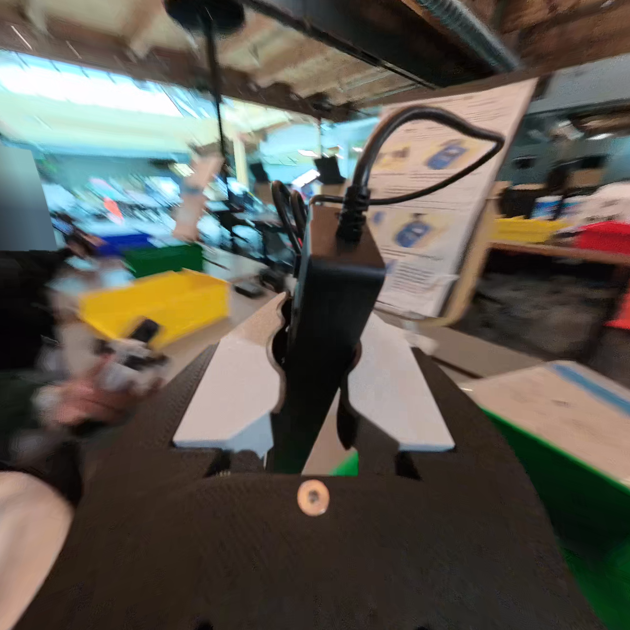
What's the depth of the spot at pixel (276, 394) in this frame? That's 3.0in.
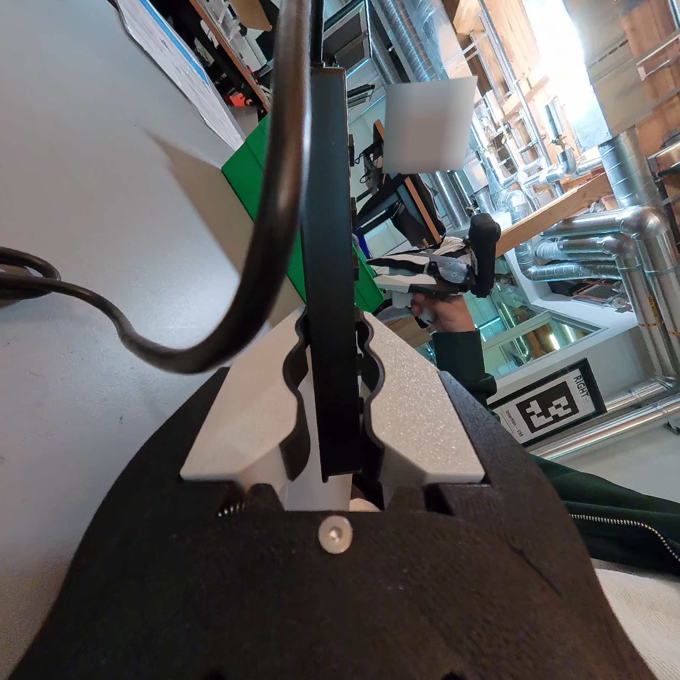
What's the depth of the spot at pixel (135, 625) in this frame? That's 1.6in.
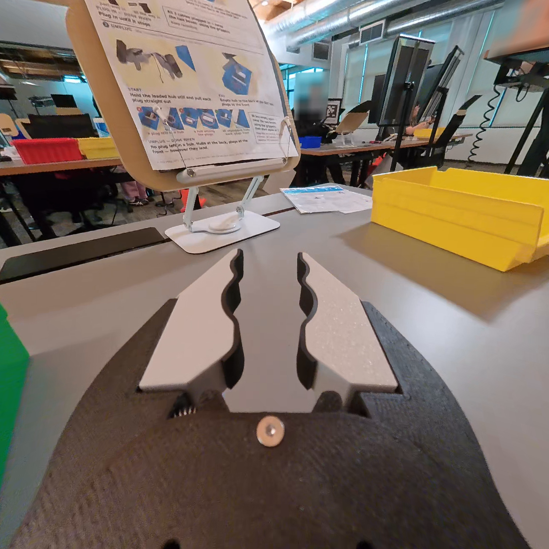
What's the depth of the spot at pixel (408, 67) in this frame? That's 40.9in.
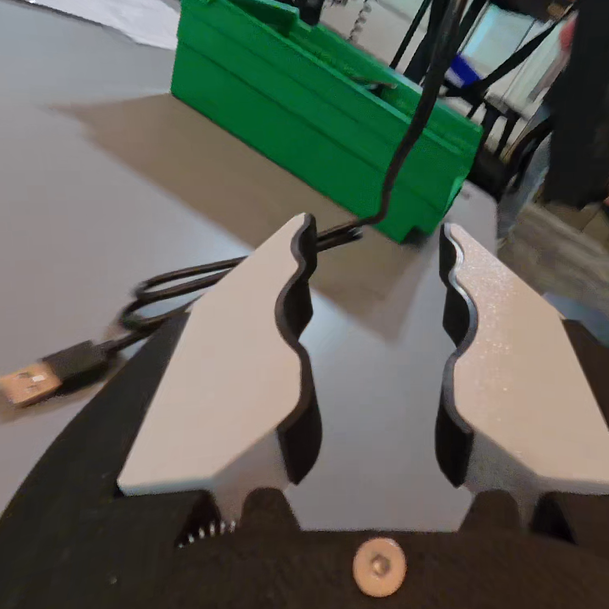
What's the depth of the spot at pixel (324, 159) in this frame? That's 15.4in.
